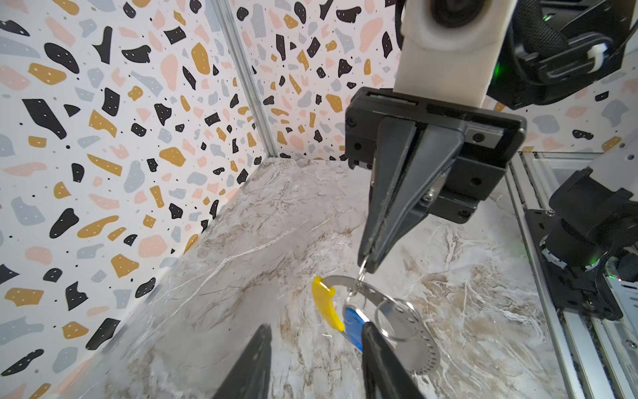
<question>Give the depth of point (198, 44) relative to the camera.
A: 0.39m
B: 0.57m</question>
<answer>B</answer>
<question>Give the depth of point (111, 130) relative to the camera.
A: 0.79m
B: 0.43m</question>
<answer>B</answer>
<question>Give the depth of point (466, 313) relative to the camera.
A: 0.36m
B: 0.54m</question>
<answer>A</answer>
<question>Give the depth of point (441, 324) relative to the camera.
A: 0.13m
B: 0.35m
C: 0.58m
D: 0.22m</question>
<answer>B</answer>
<question>Give the depth of point (573, 179) relative to the camera.
A: 0.32m
B: 0.10m
C: 0.57m
D: 0.18m</question>
<answer>A</answer>
